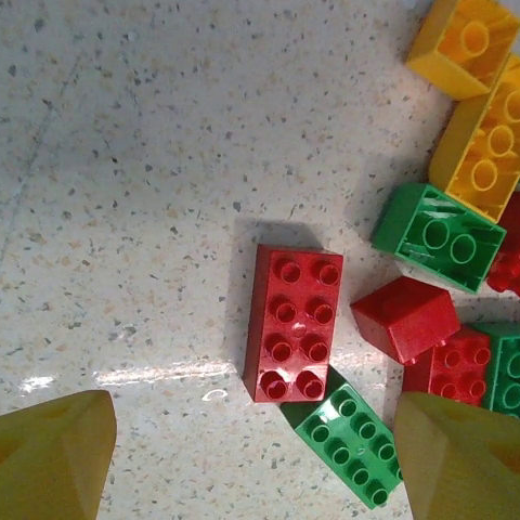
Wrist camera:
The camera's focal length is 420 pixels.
1. Would the red lego at [296, 281] make it through a 5 centimetres-wide passage?
yes
2. wondering how long the red lego at [296, 281] is
Measure in cm.
6.3 centimetres
3. Depth to the yellow brick at [459, 51], please. Measure in cm.
16.7 centimetres
4. Tell me the distance between the yellow brick at [459, 51] and the red lego at [296, 281]. Measure in cm.
11.3 centimetres
